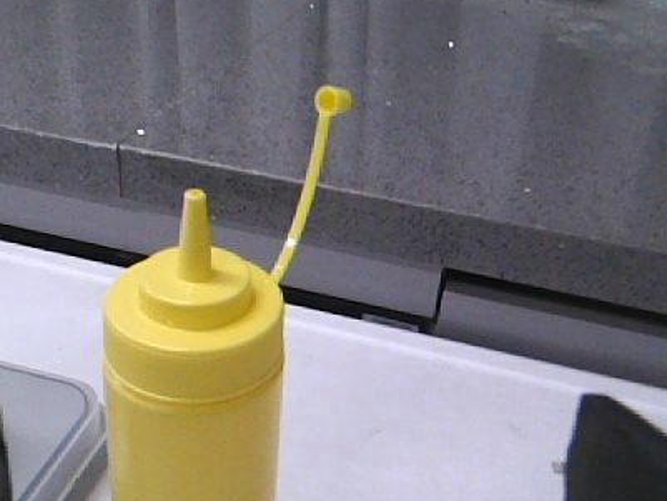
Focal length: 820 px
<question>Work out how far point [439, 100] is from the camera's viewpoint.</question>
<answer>Somewhere near 660 millimetres.</answer>
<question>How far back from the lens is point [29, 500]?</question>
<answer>It's 354 millimetres away.</answer>
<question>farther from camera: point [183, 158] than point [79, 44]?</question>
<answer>No.</answer>
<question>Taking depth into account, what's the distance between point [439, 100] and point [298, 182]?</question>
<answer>~198 millimetres</answer>
